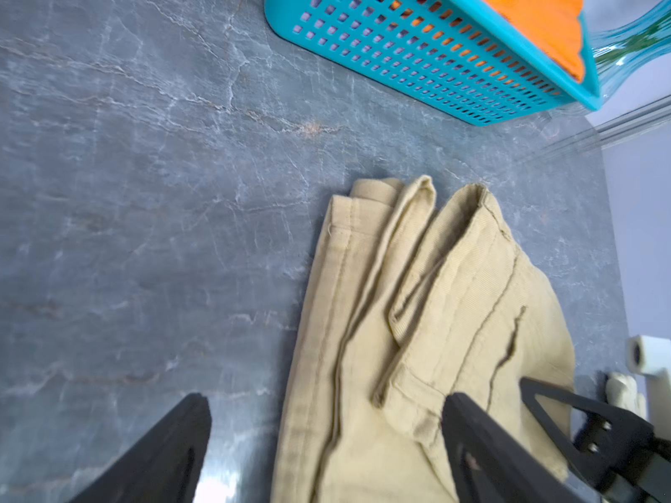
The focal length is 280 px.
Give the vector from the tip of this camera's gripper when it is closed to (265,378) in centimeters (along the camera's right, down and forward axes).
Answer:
(-3.7, 2.3, 7.5)

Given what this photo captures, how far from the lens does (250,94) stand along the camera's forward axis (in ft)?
0.642

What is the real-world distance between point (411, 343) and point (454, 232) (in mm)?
96

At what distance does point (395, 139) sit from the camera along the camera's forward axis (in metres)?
0.275

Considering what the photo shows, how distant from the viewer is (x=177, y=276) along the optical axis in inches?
6.01

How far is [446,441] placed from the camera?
0.092 meters

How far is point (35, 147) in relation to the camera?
12.6 centimetres

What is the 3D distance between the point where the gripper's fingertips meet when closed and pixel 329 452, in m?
0.100

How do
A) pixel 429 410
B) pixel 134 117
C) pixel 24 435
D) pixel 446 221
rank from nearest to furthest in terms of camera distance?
pixel 24 435 < pixel 134 117 < pixel 429 410 < pixel 446 221

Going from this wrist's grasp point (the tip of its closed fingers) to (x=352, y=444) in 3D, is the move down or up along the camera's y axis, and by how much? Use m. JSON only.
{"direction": "down", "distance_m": 0.065}

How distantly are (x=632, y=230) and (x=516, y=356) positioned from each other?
1.891 ft

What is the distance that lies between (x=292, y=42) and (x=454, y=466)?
0.853ft

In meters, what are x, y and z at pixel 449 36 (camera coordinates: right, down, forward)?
(0.082, -0.147, 0.209)

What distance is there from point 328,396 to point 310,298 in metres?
0.059

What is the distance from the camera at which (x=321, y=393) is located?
0.583ft

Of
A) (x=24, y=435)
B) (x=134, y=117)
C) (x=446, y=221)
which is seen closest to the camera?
(x=24, y=435)

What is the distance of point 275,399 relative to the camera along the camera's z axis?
17.3 cm

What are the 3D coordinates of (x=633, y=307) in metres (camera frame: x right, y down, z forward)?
(0.577, 0.102, 0.585)

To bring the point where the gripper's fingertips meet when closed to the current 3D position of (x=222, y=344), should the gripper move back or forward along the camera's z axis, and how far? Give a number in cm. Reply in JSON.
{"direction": "forward", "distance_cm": 6.4}

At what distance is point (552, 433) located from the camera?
257 millimetres

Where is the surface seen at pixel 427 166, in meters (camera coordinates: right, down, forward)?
(0.094, -0.082, 0.297)

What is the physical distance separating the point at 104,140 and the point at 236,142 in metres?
0.072

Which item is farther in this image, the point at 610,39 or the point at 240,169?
the point at 610,39

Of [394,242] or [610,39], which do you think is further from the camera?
[610,39]

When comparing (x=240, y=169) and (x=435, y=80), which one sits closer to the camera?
(x=240, y=169)

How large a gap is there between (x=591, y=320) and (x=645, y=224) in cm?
28.5

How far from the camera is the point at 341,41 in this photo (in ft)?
0.706
